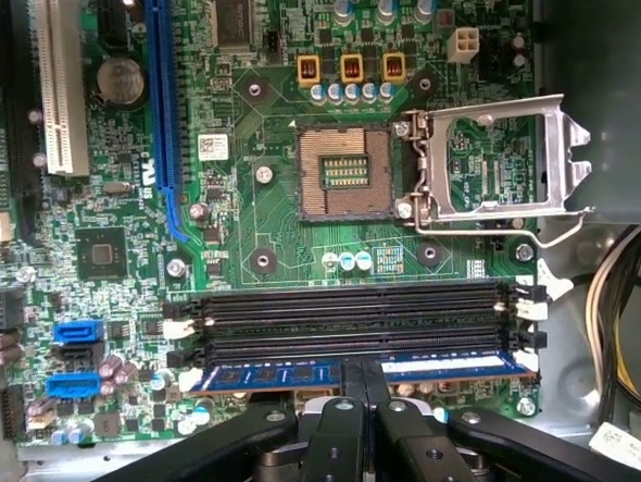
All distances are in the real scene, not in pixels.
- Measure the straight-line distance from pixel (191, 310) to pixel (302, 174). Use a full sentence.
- Pixel (302, 174) lies at a distance from pixel (191, 310) of about 75 millimeters.
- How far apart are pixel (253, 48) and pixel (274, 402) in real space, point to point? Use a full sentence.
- Pixel (253, 48) and pixel (274, 402) are 154 millimeters apart.
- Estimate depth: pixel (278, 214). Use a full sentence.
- In this image, the depth of pixel (278, 214) is roughly 192 millimeters.
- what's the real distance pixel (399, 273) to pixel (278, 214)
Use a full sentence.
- The vector from pixel (399, 273) to pixel (278, 214) has a length of 60 millimeters.
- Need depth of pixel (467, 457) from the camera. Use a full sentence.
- Judging by eye, pixel (467, 457) is 100 millimeters from the camera.
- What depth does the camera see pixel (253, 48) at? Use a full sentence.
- The distance between the camera and pixel (253, 48) comes out to 187 millimeters.
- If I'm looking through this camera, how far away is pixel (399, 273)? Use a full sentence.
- The depth at pixel (399, 273) is 193 millimeters.
